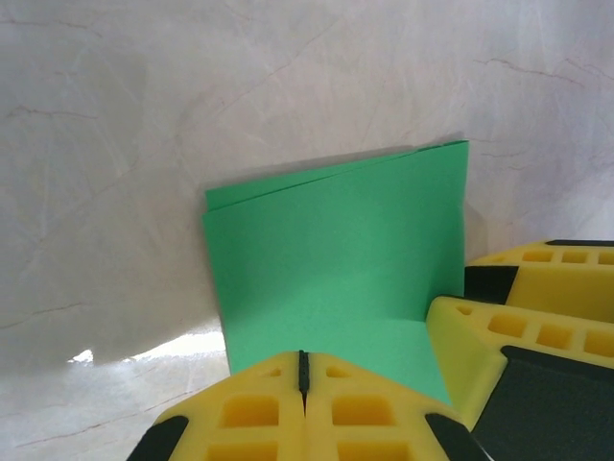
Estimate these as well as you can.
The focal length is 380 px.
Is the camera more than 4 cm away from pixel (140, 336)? Yes.
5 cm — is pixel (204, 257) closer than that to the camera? No.
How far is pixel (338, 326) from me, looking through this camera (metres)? 0.126 m.
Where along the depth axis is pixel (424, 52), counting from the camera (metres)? 0.113 m.
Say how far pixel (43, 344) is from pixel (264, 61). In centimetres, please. 8.2 cm.
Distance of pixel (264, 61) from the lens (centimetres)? 9.0 cm.
